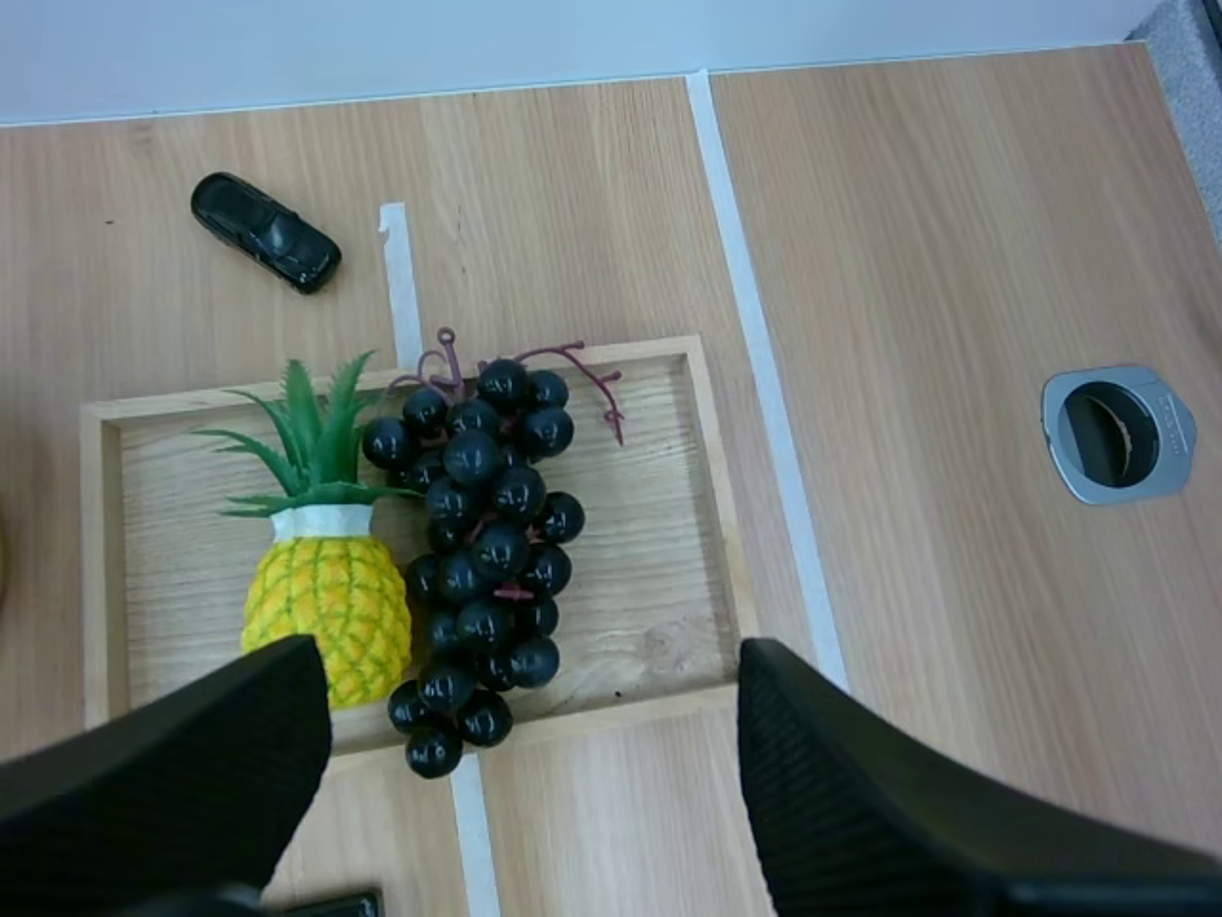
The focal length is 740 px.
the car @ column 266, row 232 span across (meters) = 0.03
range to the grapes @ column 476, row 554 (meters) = 0.27
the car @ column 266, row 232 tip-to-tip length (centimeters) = 7
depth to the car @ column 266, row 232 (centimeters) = 33
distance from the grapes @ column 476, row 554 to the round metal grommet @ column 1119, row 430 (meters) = 0.33
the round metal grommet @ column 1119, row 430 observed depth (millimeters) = 374
